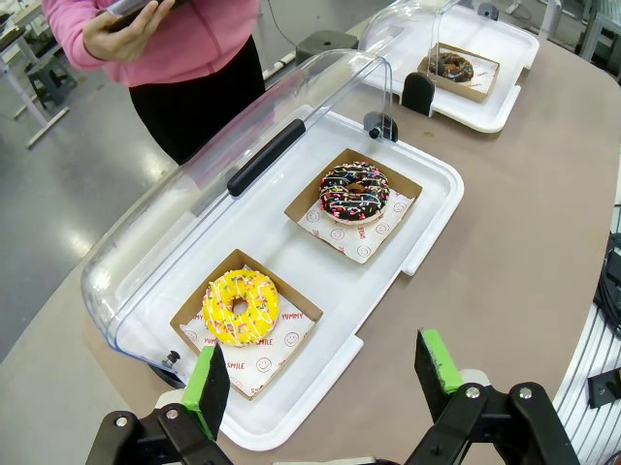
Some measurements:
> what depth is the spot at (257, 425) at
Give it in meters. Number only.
0.354
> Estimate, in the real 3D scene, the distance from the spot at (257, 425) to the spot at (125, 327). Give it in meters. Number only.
0.189
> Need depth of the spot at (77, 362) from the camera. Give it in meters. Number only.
1.335
